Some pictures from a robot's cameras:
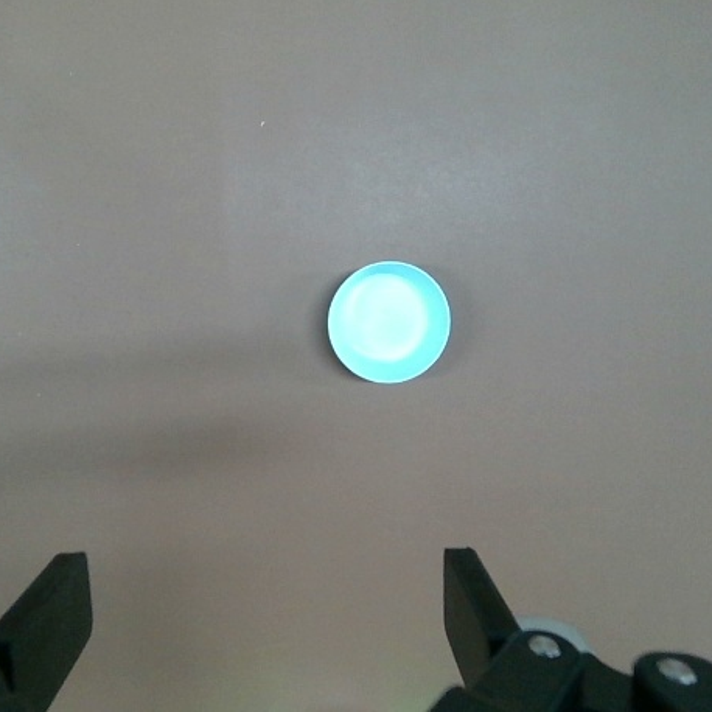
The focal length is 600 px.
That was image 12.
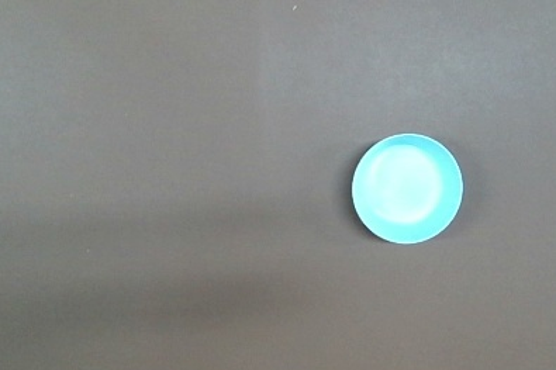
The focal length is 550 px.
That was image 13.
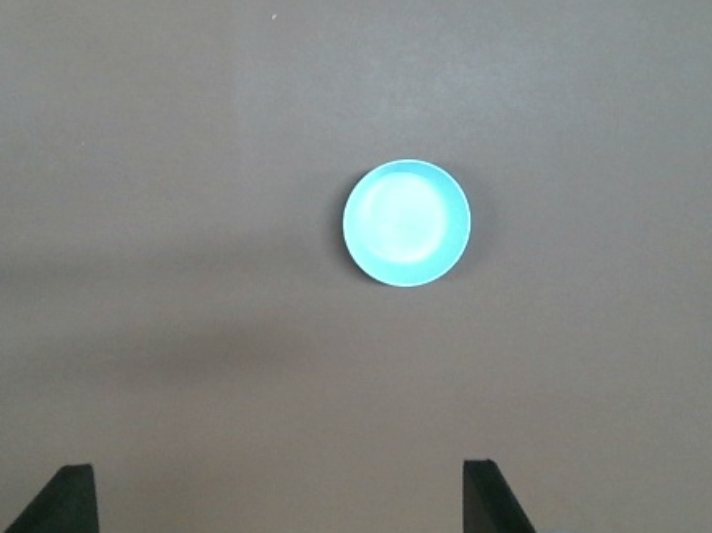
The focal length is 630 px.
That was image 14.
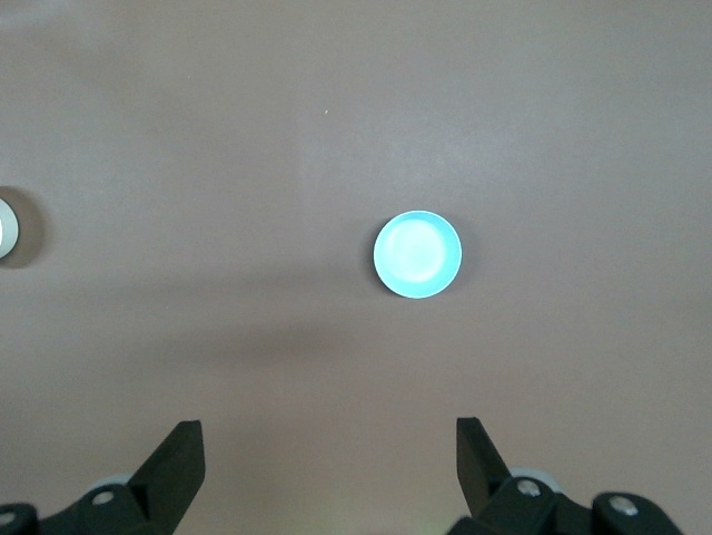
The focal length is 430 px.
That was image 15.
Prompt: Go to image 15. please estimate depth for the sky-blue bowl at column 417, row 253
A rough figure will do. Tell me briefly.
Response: That's 63cm.

